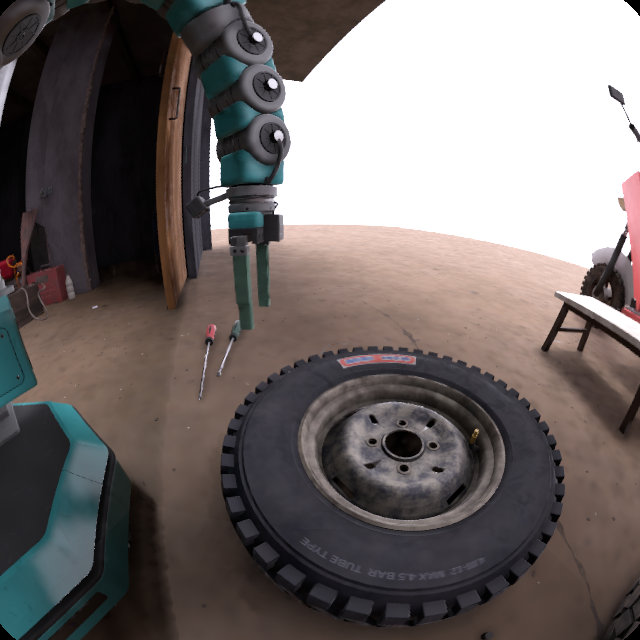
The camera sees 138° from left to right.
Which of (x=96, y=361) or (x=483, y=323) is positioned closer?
(x=96, y=361)

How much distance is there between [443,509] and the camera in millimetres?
273

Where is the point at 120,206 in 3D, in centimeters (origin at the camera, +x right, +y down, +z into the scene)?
(-271.9, -154.7, 268.0)

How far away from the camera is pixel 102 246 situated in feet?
9.012

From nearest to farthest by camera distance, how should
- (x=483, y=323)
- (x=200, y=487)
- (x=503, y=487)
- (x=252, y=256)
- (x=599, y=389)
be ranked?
(x=503, y=487) → (x=200, y=487) → (x=599, y=389) → (x=483, y=323) → (x=252, y=256)

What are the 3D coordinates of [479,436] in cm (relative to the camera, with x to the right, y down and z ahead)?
(27.2, 19.8, 36.7)

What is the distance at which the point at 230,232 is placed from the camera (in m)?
0.302

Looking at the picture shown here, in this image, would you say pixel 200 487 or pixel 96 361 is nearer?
pixel 200 487

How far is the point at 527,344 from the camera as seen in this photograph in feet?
2.791

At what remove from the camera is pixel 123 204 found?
2.690m

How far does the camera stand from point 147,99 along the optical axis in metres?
2.213

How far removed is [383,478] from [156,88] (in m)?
4.581

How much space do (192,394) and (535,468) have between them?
28.27 inches

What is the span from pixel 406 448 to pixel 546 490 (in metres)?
0.286

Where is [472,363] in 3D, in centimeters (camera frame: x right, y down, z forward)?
(48.6, 13.9, 74.5)

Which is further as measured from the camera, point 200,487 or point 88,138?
point 88,138

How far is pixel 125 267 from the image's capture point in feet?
8.352

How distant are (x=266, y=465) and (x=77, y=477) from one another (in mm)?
259

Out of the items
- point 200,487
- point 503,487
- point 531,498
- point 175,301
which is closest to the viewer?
point 531,498

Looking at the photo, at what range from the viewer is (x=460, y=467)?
0.314 m

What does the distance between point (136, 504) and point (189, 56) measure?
2417 mm

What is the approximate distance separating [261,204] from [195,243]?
6.259ft

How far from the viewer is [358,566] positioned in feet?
0.567
